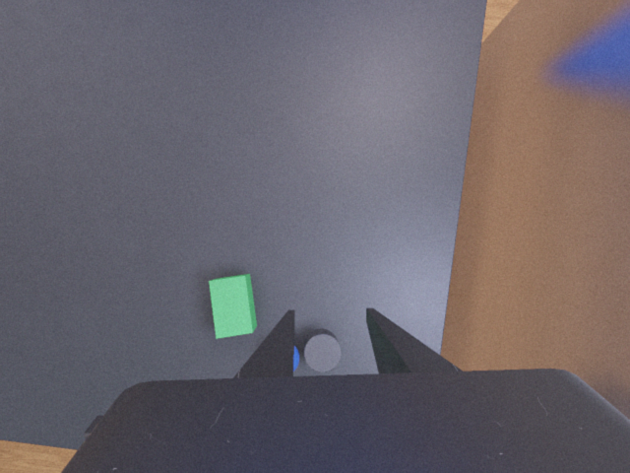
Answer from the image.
distance from the block at (232, 305) to the cylinder at (322, 350) is roughly 0.118 meters
Measured point to point, the spot at (479, 339) and the spot at (448, 220) are 0.572 meters apart.
Between the spot at (37, 110) and the spot at (49, 128), the distance is 0.027 meters.
The difference in camera distance, the spot at (312, 45) minus the block at (232, 305), is 0.057 meters.
The estimated depth of the spot at (448, 220) from the camera is 0.414 meters.
By my estimate, the cylinder at (322, 350) is 0.370 meters from the camera.
Relative to the camera, the spot at (622, 82) is deeper than the spot at (247, 89) by 0.134 meters.
As the crow flies, the spot at (247, 89) to the spot at (622, 82) is 0.646 meters.
